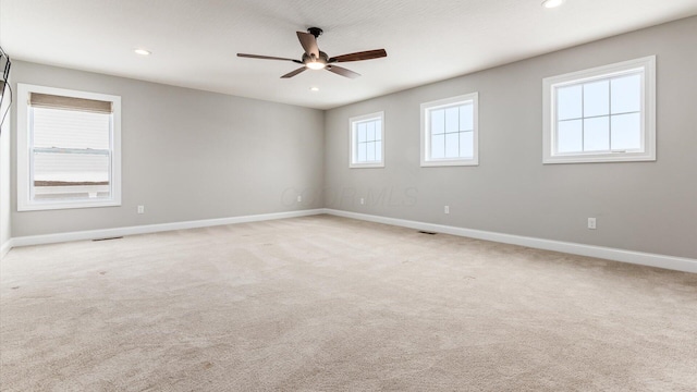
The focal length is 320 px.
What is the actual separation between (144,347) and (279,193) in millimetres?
5536

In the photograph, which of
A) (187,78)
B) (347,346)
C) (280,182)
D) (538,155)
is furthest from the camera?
(280,182)

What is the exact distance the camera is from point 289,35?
3.66 metres

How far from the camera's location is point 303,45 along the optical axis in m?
3.34

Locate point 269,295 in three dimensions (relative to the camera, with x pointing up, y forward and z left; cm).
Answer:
(-84, 271, 66)

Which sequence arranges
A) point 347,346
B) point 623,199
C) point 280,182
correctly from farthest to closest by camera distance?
point 280,182 → point 623,199 → point 347,346

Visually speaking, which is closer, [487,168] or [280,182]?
[487,168]

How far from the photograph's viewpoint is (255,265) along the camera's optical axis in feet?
11.9

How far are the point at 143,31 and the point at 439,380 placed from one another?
432cm

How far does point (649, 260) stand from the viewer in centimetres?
353

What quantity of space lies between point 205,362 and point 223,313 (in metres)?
0.64

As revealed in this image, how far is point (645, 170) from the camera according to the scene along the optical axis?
356 centimetres

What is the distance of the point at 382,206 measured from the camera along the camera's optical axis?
263 inches

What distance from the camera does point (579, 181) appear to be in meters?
4.03

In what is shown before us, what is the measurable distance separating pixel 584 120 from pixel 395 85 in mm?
2950

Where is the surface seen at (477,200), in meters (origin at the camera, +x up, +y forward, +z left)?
(-0.08, 5.09, -2.04)

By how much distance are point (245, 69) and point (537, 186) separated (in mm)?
4521

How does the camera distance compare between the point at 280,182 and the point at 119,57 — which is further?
the point at 280,182

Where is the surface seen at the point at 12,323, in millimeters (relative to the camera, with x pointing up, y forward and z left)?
(-868, 2188, 2278)

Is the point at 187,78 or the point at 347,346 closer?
the point at 347,346

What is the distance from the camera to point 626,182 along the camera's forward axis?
369 cm

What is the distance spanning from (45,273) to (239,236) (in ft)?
7.67

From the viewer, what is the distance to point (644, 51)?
3.54 m
